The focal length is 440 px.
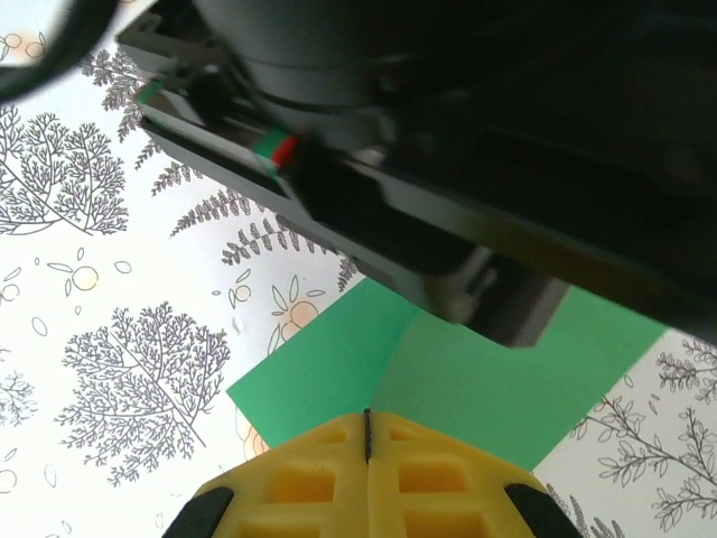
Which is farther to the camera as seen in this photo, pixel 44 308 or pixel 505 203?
pixel 44 308

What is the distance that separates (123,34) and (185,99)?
26 millimetres

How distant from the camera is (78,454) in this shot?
5.94 inches

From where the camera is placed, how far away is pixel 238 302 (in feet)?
0.542

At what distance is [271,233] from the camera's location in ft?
0.561

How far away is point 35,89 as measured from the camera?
0.171m

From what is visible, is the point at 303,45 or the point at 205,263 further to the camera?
the point at 205,263

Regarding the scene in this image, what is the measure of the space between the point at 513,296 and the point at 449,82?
4.3cm

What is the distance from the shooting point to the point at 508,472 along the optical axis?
65 mm

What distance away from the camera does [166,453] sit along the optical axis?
6.06 inches

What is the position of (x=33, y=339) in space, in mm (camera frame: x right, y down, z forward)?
(-118, 25, 155)

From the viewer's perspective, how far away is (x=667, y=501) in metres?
0.170

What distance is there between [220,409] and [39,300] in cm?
7.7

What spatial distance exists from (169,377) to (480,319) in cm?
12.7

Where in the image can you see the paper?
(325, 370)

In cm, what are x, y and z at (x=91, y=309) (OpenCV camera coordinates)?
(-9.9, 1.5, 15.9)

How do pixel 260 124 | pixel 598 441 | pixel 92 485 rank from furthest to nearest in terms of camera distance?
pixel 598 441, pixel 92 485, pixel 260 124

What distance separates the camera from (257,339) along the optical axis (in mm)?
164
